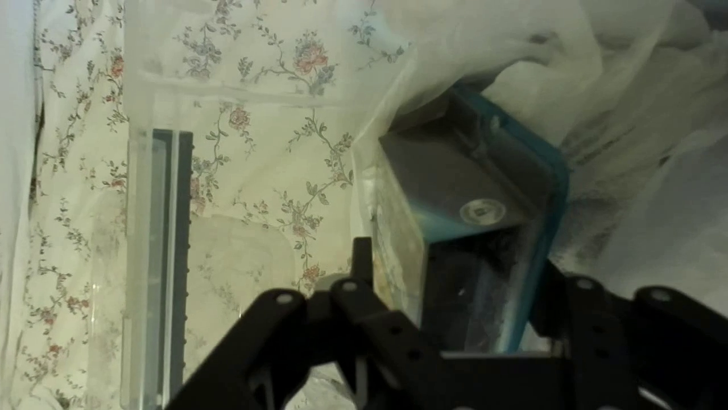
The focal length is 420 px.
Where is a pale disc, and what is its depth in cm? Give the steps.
Position in the image: (482, 212)
Opposite edges: (459, 212), (506, 212)
Size in pixels = 506 − 459 = 47 px
Physical size ≈ 1.5 cm
Depth = focal length × physical size ÷ size in pixels = 420 × 1.5 ÷ 47 = 13.4 cm
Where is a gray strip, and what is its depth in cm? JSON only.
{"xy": [182, 228], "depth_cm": 18.2}
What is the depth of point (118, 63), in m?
0.573
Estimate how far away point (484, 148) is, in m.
0.164
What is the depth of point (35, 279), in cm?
76.1
